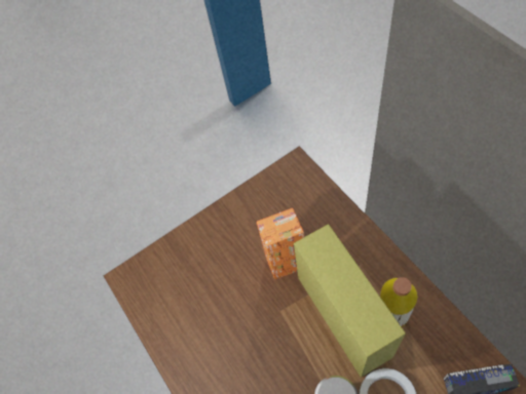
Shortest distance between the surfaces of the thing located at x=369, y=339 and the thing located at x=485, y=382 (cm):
9.7 centimeters
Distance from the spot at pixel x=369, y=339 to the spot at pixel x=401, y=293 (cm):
10.3 centimeters
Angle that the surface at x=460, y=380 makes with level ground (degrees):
0°
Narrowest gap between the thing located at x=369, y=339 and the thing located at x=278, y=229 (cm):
1.2 centimeters
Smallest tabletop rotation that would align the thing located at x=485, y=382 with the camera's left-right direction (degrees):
8°
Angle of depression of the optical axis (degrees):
60°
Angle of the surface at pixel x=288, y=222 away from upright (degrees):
90°
